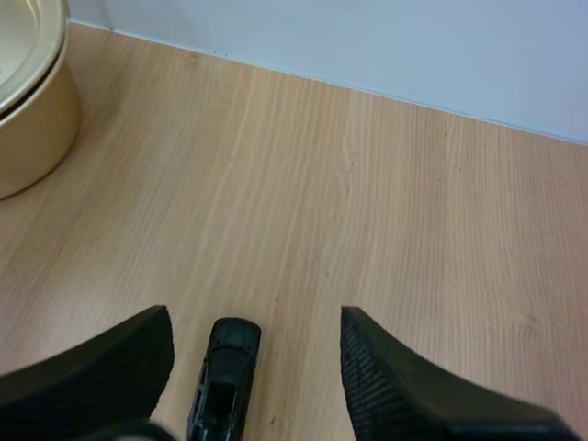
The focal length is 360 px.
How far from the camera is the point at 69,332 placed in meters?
0.196

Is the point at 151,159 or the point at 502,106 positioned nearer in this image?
the point at 151,159

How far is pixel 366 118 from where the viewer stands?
284 mm

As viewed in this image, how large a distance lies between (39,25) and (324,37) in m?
0.176

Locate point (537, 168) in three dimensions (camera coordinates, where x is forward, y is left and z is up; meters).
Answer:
(0.283, -0.193, 0.045)

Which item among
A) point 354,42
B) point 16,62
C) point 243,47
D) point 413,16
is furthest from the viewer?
point 243,47

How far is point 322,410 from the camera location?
0.195m

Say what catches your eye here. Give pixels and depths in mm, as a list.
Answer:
- car (224, 377): 175 mm

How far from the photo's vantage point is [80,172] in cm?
23.7

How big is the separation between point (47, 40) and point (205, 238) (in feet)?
0.438

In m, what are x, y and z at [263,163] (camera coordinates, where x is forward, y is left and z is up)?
(0.256, 0.024, 0.043)

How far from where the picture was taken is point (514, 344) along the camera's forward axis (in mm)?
223

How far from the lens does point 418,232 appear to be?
0.811 feet

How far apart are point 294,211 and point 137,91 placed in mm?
154

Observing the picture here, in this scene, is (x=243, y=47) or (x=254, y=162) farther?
(x=243, y=47)

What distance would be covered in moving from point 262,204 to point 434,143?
0.147 m

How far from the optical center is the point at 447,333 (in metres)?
0.221

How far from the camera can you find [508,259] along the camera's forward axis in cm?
24.7
